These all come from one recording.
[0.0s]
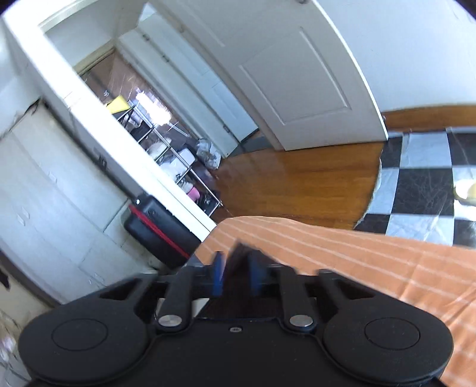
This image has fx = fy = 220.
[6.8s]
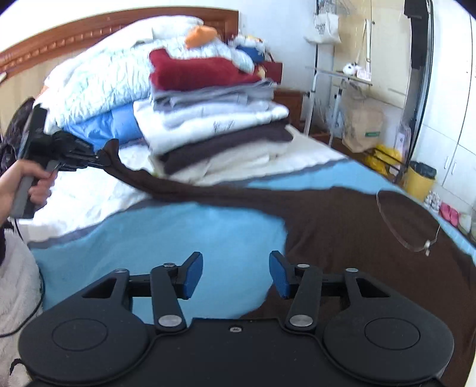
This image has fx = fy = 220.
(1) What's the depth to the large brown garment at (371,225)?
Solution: 36.8cm.
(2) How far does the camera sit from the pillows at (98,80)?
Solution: 53.1cm.
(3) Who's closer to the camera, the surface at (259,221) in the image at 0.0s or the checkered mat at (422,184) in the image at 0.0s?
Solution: The surface at (259,221) in the image at 0.0s.
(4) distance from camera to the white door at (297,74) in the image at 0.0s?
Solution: 98.0cm.
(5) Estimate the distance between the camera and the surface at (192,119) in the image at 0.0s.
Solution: 225.6cm.
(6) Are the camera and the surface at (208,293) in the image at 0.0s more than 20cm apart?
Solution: Nope.
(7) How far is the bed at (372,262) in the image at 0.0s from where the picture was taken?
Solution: 22.9cm.
